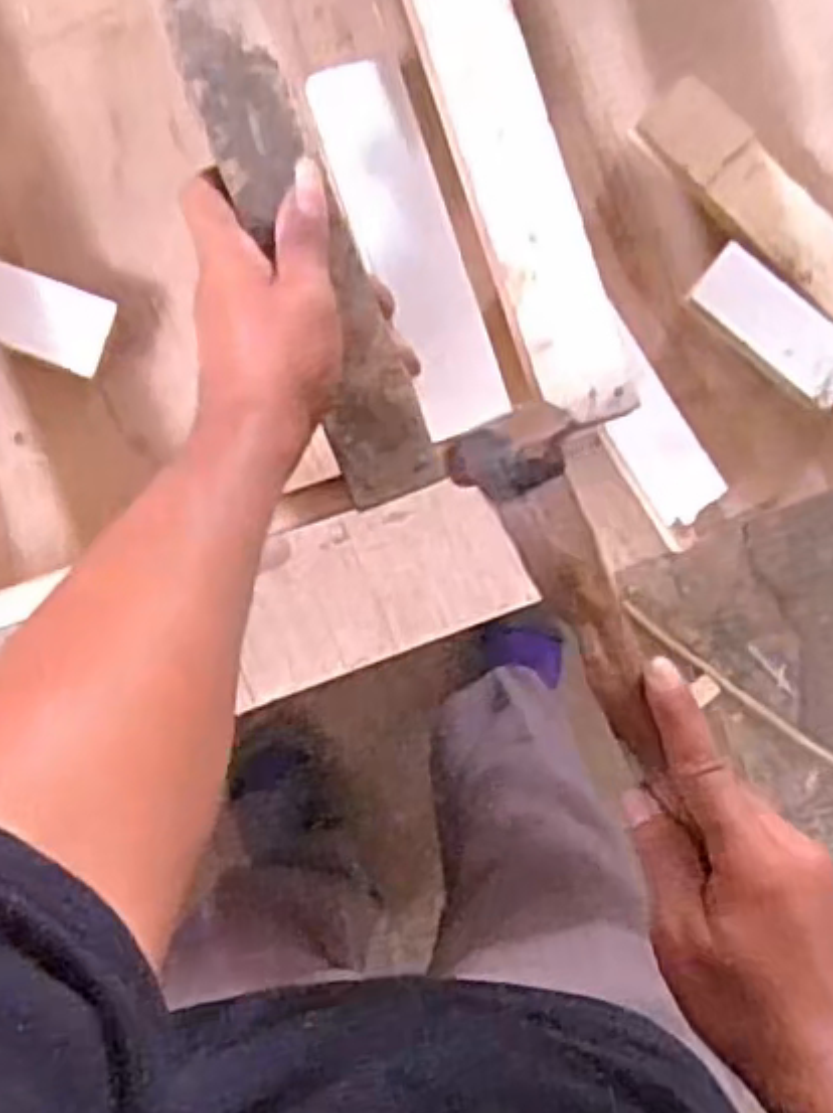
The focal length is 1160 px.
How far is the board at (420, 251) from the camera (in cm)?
61.2
